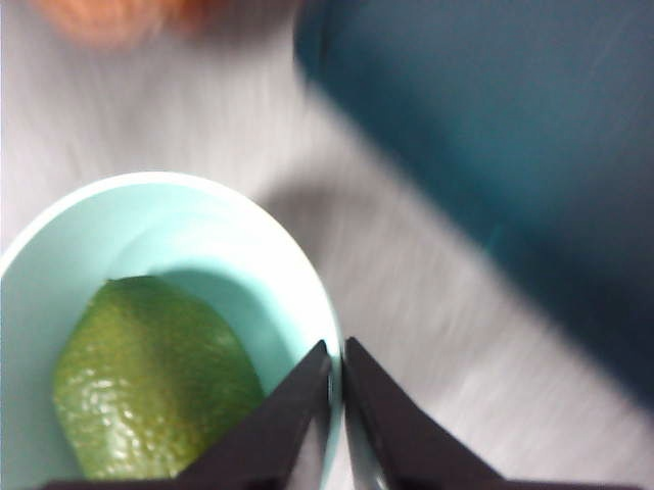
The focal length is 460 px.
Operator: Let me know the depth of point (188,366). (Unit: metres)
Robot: Approx. 0.130 m.
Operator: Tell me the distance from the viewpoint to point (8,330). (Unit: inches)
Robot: Approx. 5.3 in.
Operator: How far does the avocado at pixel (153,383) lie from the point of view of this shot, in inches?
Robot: Approx. 4.9 in.
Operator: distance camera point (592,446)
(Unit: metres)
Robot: Approx. 0.186 m.
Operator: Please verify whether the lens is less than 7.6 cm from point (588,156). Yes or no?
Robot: No.
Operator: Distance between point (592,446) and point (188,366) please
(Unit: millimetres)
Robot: Approx. 163 mm.
